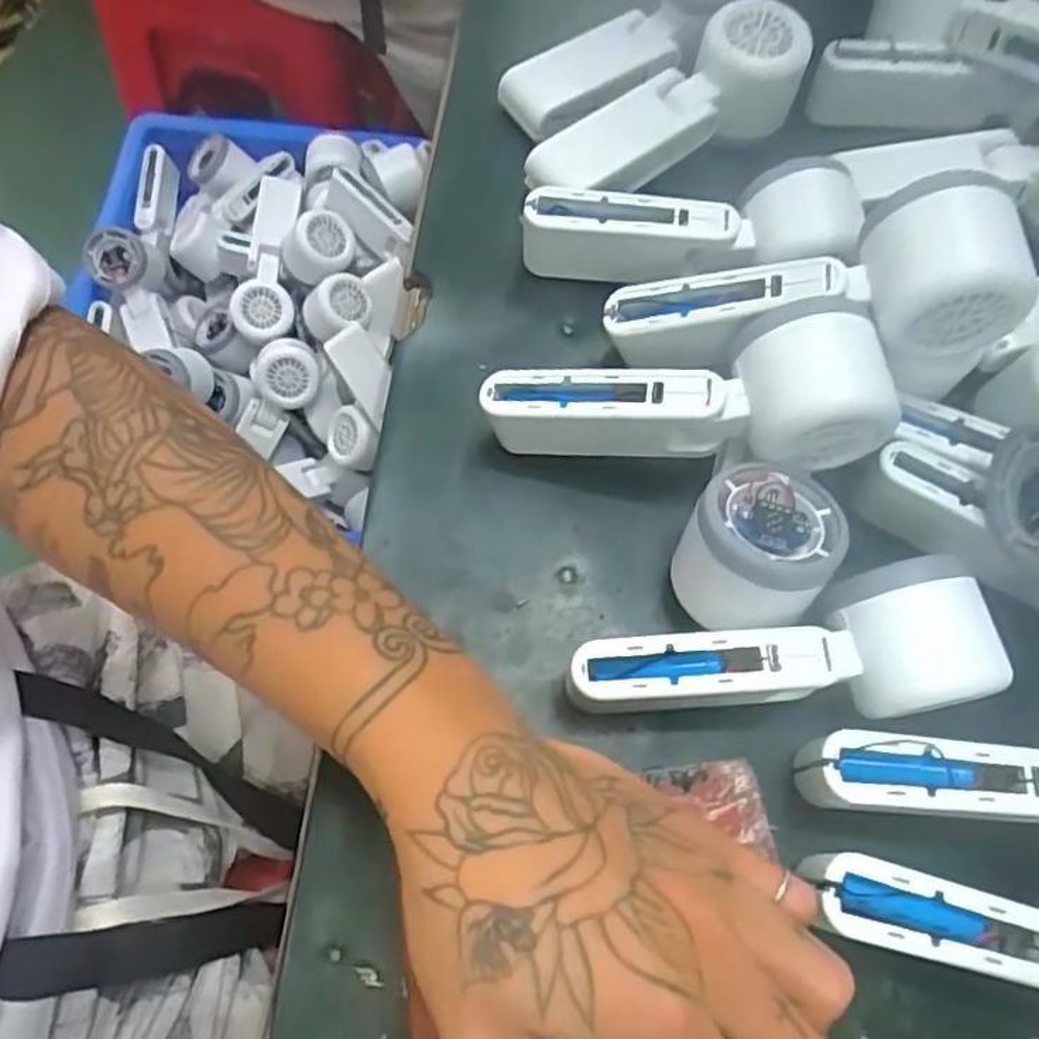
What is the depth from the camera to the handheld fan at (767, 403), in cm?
33.6
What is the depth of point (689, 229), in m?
0.365
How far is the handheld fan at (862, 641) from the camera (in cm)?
31.1
